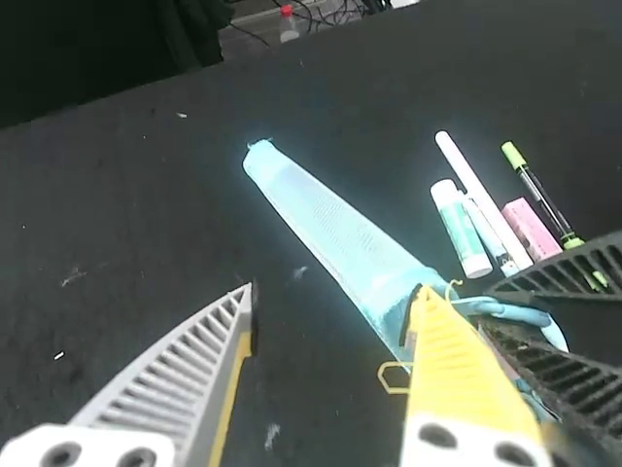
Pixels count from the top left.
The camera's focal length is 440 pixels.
### What's the camera's distance to the pink eraser @ 530,229?
A: 171 millimetres
B: 547 millimetres
C: 306 millimetres
C

### Figure out the depth difference between the green pen @ 535,190 and the closer pixel 183,441
A: 121 millimetres
B: 515 millimetres
C: 59 millimetres
D: 250 millimetres
D

### What's the camera's distance to the white pen @ 471,186?
A: 233 millimetres
B: 330 millimetres
C: 164 millimetres
D: 116 millimetres
B

### Please report the distance between the lens and pixel 127,448.
A: 100 millimetres
B: 69 millimetres
C: 144 millimetres
B

